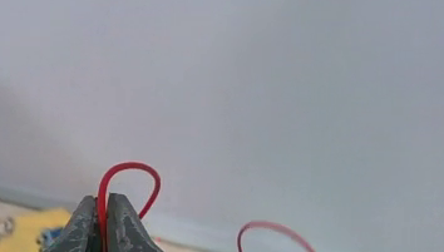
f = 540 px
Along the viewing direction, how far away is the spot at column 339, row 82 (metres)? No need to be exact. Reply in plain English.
0.50 m from the camera.
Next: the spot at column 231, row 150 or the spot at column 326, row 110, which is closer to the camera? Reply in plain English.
The spot at column 326, row 110, it seems.
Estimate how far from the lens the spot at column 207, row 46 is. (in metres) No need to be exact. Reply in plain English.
It's about 0.51 m away.
